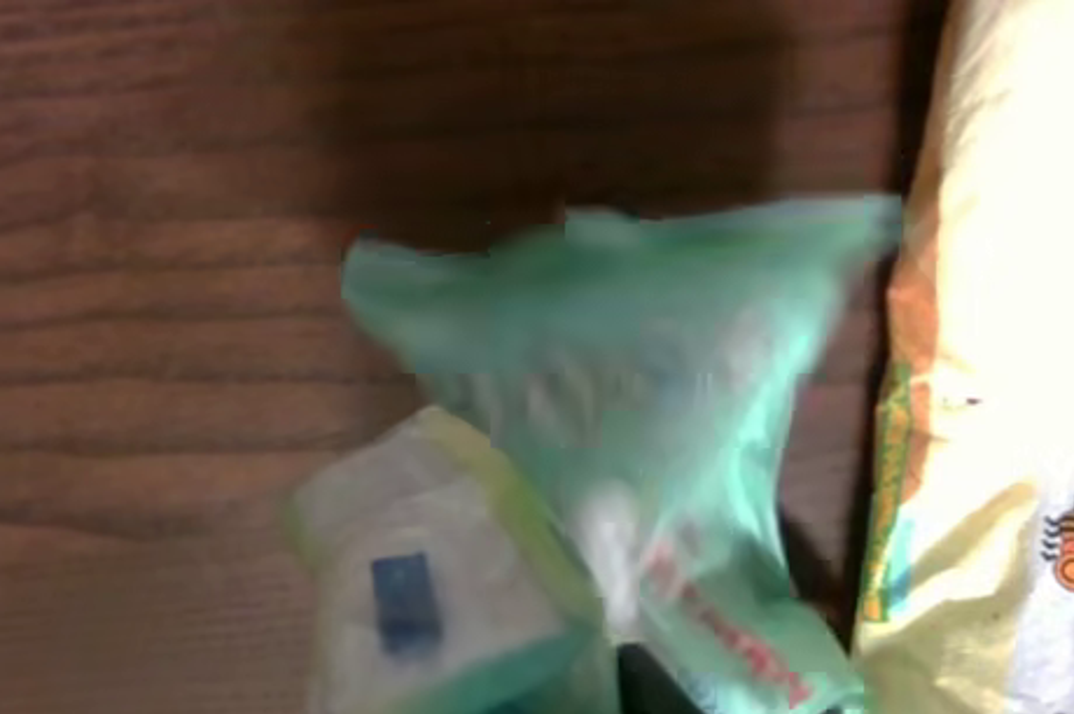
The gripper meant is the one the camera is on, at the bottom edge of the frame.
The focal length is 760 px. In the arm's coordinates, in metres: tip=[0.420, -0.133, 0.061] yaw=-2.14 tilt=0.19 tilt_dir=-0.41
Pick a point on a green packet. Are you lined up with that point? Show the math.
Green packet: pixel (680, 372)
Where the gripper would land: (501, 495)
Error right in the image ≈ 0.030 m
Error up in the image ≈ 0.033 m
Image right, in the arm's axes = (cos(yaw), sin(yaw)) = (cos(-2.14), sin(-2.14)) = (-0.539, -0.842)
Image up, in the arm's axes = (-sin(yaw), cos(yaw)) = (0.842, -0.539)
Move = error right × image right + error up × image up = 0.030 × (-0.539, -0.842) + 0.033 × (0.842, -0.539) = (0.012, -0.043) m
Target = tip + move = (0.420, -0.133) + (0.012, -0.043) = (0.432, -0.176) m
Distance to move = √(0.012² + (-0.043)²) = 0.045 m
Lined up (within 0.02 m)? 0.045 ≥ 0.02, so no
